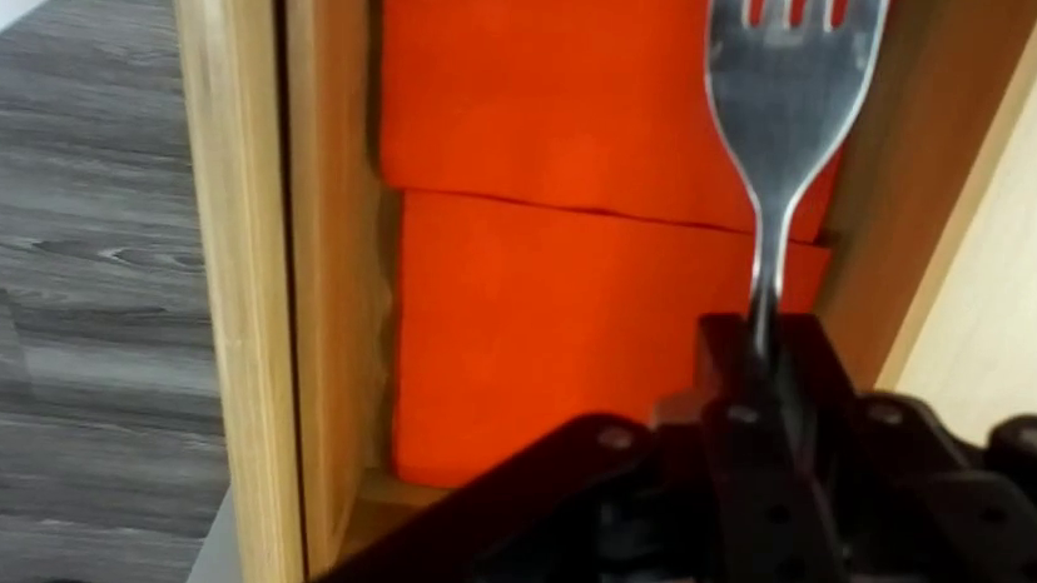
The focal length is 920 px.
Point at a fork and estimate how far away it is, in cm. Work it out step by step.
Position in the image: (789, 65)
Edges: (705, 74), (860, 104)
Apparent span = sqrt((860 - 705)^2 + (104 - 74)^2) = 158 px
Real span: about 2.6 cm
Depth = focal length * real span / apparent span = 920 * 2.6 / 158 = 15.1 cm
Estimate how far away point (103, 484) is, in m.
1.414
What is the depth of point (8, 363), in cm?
127.8
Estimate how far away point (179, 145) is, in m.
1.092
